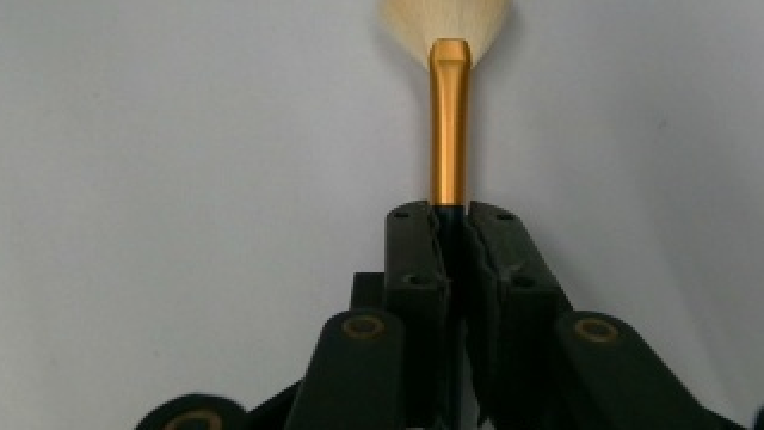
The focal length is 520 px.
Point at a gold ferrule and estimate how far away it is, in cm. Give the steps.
Position in the image: (450, 48)
Opposite edges: (450, 39), (450, 204)
Size in the image = 204 - 39 = 165 px
Real size ≈ 2.8 cm
Depth = focal length × real size / size in the image = 520 × 2.8 / 165 = 8.8 cm
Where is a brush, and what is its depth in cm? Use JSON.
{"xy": [442, 8], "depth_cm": 9.1}
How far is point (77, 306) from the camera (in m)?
0.117
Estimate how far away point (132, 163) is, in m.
0.121
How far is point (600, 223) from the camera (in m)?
0.111
